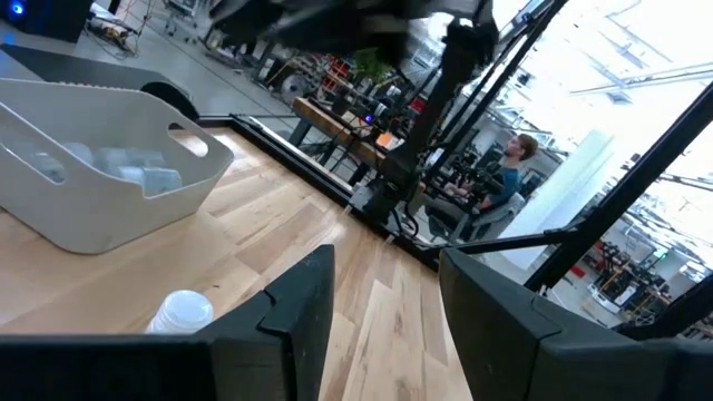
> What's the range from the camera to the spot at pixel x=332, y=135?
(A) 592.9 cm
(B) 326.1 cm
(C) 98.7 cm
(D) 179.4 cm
(D)
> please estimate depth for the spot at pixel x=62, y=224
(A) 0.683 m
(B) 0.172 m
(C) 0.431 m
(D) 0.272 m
(D)
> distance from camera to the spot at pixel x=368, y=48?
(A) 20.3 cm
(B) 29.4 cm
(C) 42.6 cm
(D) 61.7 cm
(B)
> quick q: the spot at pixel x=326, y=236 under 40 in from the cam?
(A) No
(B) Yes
(B)
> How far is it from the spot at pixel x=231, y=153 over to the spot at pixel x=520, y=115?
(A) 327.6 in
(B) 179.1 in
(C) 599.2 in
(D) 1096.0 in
(B)
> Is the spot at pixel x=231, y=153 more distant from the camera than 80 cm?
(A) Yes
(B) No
(B)
